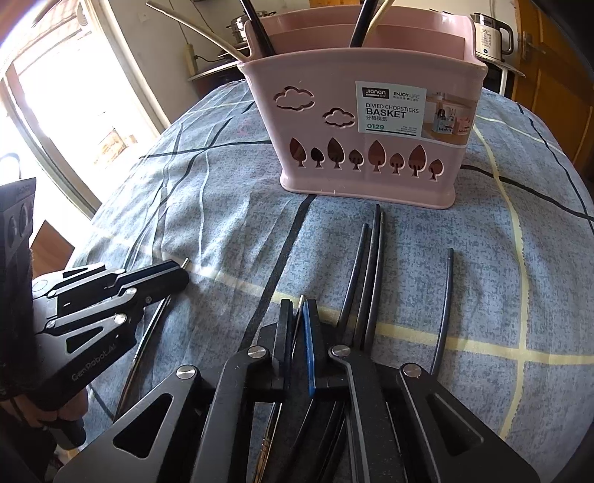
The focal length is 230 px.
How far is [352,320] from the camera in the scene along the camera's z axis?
0.117 meters

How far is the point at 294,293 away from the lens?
0.133m

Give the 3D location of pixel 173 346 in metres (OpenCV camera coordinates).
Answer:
(-0.084, 0.066, 0.130)

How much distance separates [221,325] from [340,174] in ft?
0.431

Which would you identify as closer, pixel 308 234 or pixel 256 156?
pixel 308 234

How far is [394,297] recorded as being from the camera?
0.388 feet

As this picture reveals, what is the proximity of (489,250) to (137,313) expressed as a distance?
0.749 ft

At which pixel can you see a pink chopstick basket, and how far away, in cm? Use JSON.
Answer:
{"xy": [371, 167], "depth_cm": 14.3}

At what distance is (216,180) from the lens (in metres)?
0.211

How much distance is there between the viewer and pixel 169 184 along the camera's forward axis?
236 millimetres

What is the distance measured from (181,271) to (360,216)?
5.21 inches

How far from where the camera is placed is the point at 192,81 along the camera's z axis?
1044mm

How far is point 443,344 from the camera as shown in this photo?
0.096 meters

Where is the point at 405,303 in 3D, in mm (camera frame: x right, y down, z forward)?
(61, 30, 114)

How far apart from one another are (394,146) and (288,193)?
8.9cm

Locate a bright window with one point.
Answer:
(55,111)

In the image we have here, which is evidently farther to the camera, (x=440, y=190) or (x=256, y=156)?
(x=256, y=156)

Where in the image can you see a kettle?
[492, 37]

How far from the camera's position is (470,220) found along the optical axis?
12.8 cm

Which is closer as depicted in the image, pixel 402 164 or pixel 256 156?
pixel 402 164
